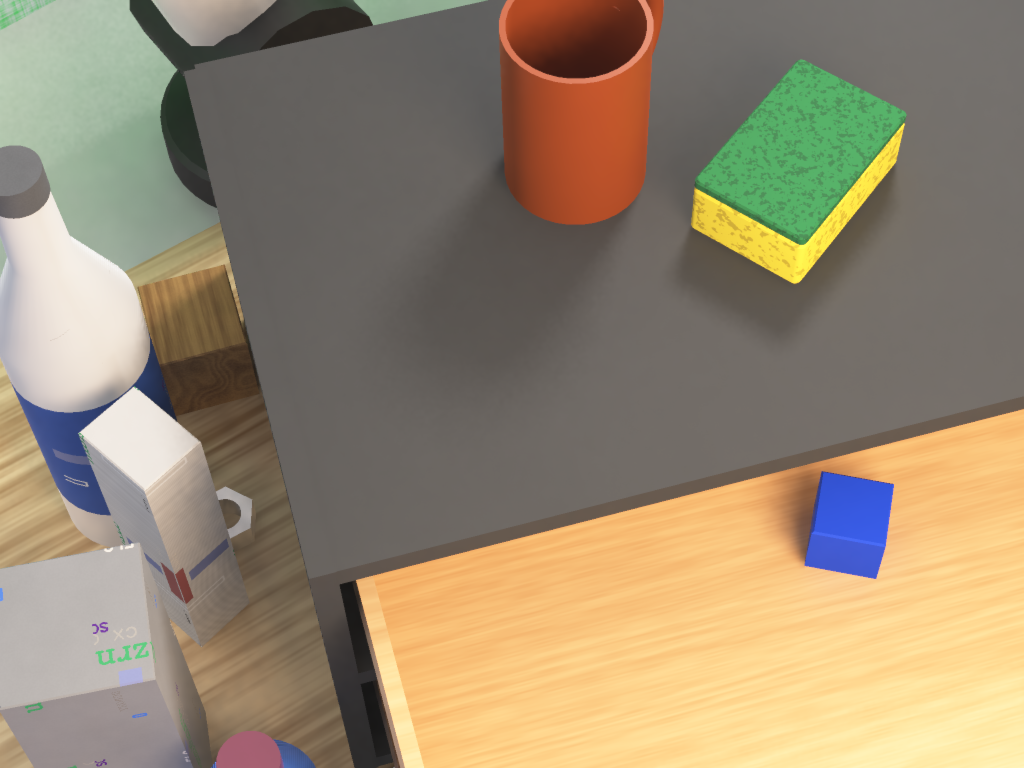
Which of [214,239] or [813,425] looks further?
[214,239]

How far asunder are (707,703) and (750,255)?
21.7cm

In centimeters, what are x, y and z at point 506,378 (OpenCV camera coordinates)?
(-0.3, -0.3, 92.0)

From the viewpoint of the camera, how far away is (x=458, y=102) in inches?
39.86

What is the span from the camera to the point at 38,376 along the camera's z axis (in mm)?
984

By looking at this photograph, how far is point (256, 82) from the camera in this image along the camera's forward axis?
3.356 ft

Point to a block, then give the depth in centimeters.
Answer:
[849,525], 95.3 centimeters

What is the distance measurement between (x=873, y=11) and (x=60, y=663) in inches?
21.07

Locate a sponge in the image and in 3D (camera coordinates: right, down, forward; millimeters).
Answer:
(797, 170), at (136, -102, 935)

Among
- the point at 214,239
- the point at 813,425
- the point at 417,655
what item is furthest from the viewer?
the point at 214,239

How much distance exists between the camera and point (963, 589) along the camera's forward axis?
3.192ft

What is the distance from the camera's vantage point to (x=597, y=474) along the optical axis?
89.1 cm

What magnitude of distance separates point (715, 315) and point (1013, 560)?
201 mm

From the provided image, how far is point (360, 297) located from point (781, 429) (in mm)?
212

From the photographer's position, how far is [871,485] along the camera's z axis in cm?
96.5

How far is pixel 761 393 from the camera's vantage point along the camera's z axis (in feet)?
2.994

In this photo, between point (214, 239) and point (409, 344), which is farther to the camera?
point (214, 239)

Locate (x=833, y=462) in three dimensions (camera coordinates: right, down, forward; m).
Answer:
(0.167, 0.041, 1.014)

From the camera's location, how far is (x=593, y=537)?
0.993m
